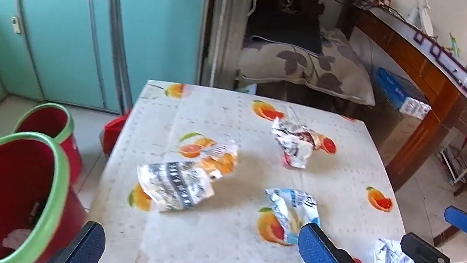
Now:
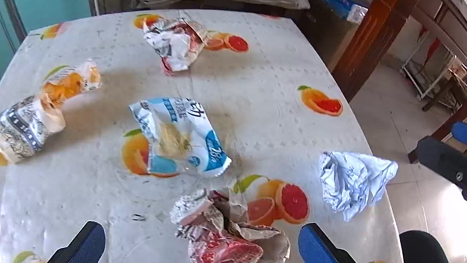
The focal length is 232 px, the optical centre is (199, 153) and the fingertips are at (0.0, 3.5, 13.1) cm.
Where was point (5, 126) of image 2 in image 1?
[161, 180]
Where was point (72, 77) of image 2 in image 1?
[227, 157]
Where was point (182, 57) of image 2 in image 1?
[303, 159]
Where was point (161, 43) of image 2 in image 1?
[290, 145]
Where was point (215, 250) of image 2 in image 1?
out of view
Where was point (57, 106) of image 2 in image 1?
[214, 178]
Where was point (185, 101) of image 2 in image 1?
[304, 194]
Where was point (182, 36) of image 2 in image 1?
[307, 144]
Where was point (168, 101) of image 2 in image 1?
[294, 192]
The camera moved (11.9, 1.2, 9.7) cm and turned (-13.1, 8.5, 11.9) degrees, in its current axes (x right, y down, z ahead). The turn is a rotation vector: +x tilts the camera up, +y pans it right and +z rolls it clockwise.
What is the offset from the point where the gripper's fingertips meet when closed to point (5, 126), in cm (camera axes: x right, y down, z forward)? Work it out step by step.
Same point in image 1: (161, 180)
Lens distortion: too large to triangulate
Depth by eye: about 17.9 cm
Right of the camera: about -20.6 cm
Down from the camera: about -2.9 cm
From the fingertips = (right, down, depth) - fingertips = (-20.6, -2.9, 17.9) - (0.0, 3.5, 13.1) = (-20.6, -6.4, 4.8) cm
Between the fingers? no
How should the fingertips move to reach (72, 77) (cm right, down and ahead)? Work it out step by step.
Same point in image 1: (227, 157)
Lens distortion: too large to triangulate
Depth by eye: about 20.8 cm
Right of the camera: about -13.4 cm
Down from the camera: about -8.0 cm
From the fingertips = (right, down, depth) - fingertips = (-13.4, -8.0, 20.8) - (0.0, 3.5, 13.1) = (-13.4, -11.5, 7.7) cm
Between the fingers? no
